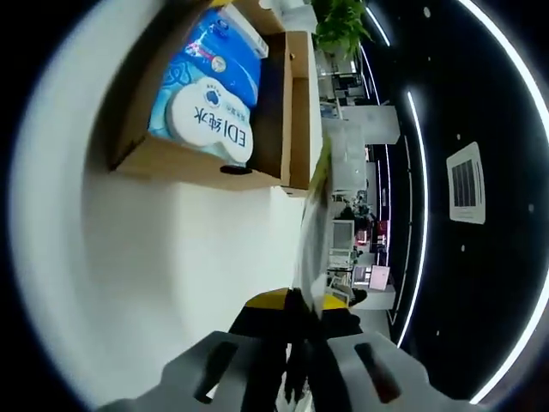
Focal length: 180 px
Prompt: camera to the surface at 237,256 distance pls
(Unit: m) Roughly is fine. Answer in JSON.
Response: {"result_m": 0.34}

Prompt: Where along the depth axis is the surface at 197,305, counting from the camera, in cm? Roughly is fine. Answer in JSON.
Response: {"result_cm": 22}

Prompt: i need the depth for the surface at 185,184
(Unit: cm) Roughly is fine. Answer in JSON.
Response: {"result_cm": 22}

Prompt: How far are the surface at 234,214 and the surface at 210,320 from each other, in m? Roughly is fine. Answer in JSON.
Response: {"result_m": 0.20}

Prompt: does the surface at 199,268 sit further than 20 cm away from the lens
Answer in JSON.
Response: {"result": true}

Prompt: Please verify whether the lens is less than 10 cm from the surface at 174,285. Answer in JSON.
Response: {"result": false}

